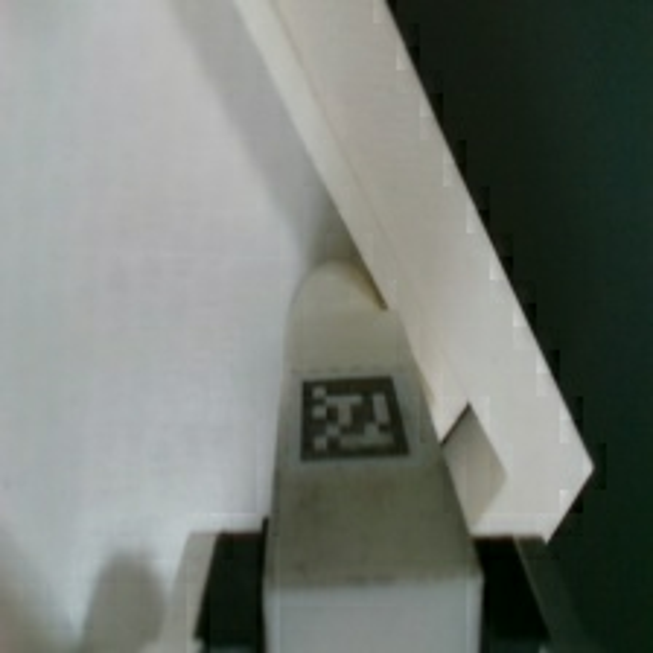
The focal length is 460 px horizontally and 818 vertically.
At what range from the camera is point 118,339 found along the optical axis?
145mm

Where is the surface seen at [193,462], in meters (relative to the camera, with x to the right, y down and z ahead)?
(-0.046, 0.027, 0.155)

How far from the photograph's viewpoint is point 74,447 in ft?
0.492

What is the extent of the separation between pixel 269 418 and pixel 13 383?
8.0cm

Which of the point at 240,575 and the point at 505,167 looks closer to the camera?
the point at 240,575

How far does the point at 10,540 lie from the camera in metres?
0.153

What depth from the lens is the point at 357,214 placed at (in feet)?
0.384

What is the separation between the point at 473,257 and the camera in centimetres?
12.2

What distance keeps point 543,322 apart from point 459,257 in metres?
0.055

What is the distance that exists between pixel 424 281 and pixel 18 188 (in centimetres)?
11.7

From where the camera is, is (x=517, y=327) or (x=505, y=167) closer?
(x=517, y=327)

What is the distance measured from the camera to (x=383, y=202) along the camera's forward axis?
0.117 meters

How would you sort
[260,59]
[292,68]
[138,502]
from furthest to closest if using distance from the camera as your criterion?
[138,502] > [260,59] > [292,68]

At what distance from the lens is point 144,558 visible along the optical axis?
6.26 inches

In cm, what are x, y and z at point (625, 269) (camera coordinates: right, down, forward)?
(10.1, -1.0, 15.8)

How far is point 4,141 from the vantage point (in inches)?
5.17

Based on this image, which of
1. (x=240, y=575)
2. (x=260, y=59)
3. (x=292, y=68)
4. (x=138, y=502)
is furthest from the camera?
(x=138, y=502)

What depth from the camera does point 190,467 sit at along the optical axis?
0.508ft

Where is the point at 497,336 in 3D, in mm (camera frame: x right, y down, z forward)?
(46, 2, 127)

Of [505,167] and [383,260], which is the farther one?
[505,167]

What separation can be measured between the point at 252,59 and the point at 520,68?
0.082 m

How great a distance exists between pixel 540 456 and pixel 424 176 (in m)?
0.060

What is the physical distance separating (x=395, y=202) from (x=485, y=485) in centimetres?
5.9
